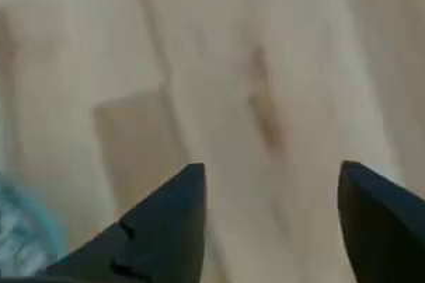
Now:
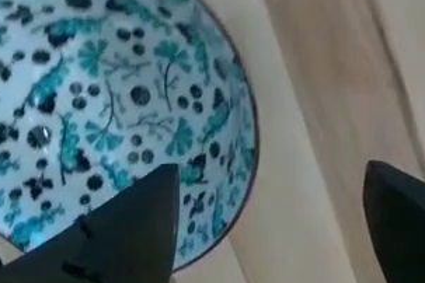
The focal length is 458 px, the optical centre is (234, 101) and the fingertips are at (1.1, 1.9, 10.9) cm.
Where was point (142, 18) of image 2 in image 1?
[2, 201]
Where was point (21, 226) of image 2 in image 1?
out of view
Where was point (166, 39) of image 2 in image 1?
[18, 224]
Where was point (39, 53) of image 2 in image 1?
out of view
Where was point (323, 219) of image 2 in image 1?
out of view
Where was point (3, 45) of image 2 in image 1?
out of view
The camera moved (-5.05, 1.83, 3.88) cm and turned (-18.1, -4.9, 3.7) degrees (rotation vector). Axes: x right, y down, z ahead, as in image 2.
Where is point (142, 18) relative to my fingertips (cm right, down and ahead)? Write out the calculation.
Match in image 1: (2, 201)
Lens distortion: small
With the camera's turn undone = (2, 201) rotated by (18.1, 4.9, -3.7) degrees = (56, 66)
Disparity in x = 56 - 142 = -86 px
Pixels from centre = 56 - 234 = -178 px
Depth = (focal length × move right - pixels from centre × move ahead) / disparity = (458 × (-5.05) - (-178) × 3.88) / (-86) = (-2312.9 - (-690.64)) / (-86) = -1622.26 / (-86) = 18.9 cm
Right of the camera = (x - centre x) × depth / focal length = (142 - 234) × 18.9 / 458 = -3.8 cm
Down from the camera = (y - centre y) × depth / focal length = (18 - 101) × 18.9 / 458 = -3.4 cm
Offset = (right, down, depth) - fingertips = (-3.8, -3.4, 18.9) - (1.1, 1.9, 10.9) = (-4.9, -5.3, 8.0) cm
Between the fingers? no
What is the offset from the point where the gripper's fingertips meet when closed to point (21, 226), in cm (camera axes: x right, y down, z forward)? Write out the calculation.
Match in image 1: out of view, so can't triangulate
Depth by eye ≈ 18.6 cm
Right of the camera = (x - centre x) × depth / focal length = (21 - 234) × 18.6 / 458 = -8.7 cm
Down from the camera = (y - centre y) × depth / focal length = (226 - 101) × 18.6 / 458 = 5.1 cm
Offset = (right, down, depth) - fingertips = (-8.7, 5.1, 18.6) - (1.1, 1.9, 10.9) = (-9.8, 3.2, 7.7) cm
Between the fingers? no
